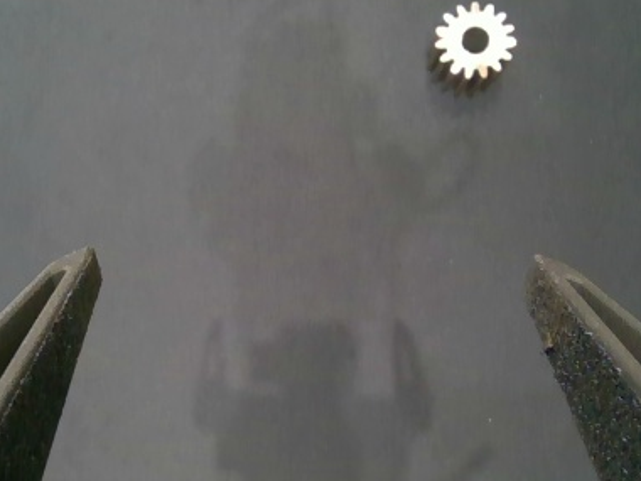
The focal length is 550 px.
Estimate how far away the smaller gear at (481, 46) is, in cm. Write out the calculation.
Real span ≈ 3.8 cm
Opposite edges: (437, 40), (507, 50)
Span in pixels = √((507 − 437)² + (50 − 40)²) = 71 px
Distance = focal length × real span ÷ span in pixels = 550 × 3.8 ÷ 71 = 29.4 cm
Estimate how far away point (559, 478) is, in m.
0.305
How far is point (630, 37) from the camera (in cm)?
31.1
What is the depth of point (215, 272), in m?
0.328
